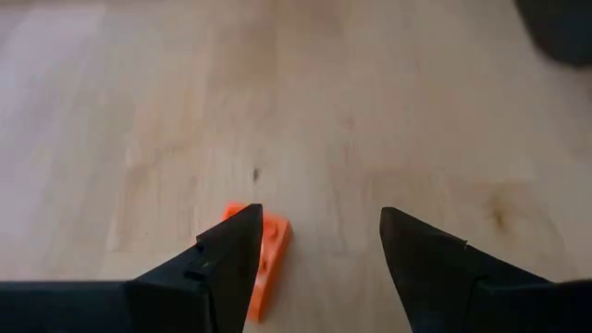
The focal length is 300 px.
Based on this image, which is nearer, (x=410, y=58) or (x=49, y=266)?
(x=49, y=266)

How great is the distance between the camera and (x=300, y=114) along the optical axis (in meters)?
0.190

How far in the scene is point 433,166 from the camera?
168mm

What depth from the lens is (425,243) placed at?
0.078m

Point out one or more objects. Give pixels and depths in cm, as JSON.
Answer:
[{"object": "pale wooden table", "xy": [305, 102], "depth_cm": 19.4}, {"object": "orange block", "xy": [268, 254], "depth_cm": 13.7}]

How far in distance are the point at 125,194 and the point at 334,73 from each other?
5.98 inches

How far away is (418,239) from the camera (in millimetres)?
82

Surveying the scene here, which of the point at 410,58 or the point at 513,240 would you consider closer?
the point at 513,240

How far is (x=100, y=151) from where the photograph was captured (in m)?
0.191

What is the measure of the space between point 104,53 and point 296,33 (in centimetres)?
14.9

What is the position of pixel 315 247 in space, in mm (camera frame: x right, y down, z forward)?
(9, 40, 155)

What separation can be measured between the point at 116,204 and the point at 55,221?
0.118 ft

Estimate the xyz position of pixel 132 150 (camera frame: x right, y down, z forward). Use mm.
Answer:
(-105, -12, 189)

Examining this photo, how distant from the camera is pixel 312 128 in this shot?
0.607 ft

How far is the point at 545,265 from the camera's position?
0.467 ft

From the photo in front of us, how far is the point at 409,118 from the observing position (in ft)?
0.598

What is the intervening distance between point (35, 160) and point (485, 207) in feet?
0.894

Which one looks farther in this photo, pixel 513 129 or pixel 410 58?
pixel 410 58
